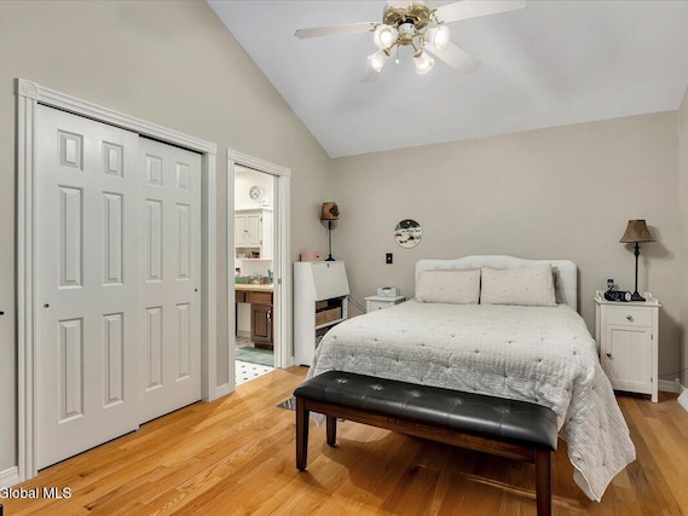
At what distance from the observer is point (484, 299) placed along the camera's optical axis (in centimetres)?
368

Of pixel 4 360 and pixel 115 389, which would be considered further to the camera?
pixel 115 389

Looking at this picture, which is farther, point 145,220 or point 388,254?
point 388,254

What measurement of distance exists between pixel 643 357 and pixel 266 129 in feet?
12.3

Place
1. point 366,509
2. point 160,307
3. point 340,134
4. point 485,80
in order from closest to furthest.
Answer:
1. point 366,509
2. point 160,307
3. point 485,80
4. point 340,134

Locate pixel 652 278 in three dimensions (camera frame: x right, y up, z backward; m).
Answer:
(2.69, -0.18, -3.51)

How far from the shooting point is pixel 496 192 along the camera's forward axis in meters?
4.09

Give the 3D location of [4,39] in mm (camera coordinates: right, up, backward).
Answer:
(-1725, 1110, -1962)

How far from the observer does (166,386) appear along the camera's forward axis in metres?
2.90

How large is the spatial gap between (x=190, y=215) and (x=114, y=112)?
88 centimetres

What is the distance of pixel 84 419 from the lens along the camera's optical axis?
2.34m

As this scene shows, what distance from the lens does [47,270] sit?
2.16 metres

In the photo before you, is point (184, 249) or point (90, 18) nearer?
point (90, 18)

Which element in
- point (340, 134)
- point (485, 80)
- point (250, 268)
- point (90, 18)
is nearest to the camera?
point (90, 18)

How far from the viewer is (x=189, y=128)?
2.99 m

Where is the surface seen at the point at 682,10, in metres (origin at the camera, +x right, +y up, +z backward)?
(2.27, 1.66, -2.70)

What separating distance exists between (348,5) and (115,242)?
2.38 meters

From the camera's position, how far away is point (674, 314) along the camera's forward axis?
347 cm

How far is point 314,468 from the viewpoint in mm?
2198

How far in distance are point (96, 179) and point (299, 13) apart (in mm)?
1980

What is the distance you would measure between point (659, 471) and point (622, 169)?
2.56 meters

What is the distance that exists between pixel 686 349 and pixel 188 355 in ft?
13.2

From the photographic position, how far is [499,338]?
87.8 inches
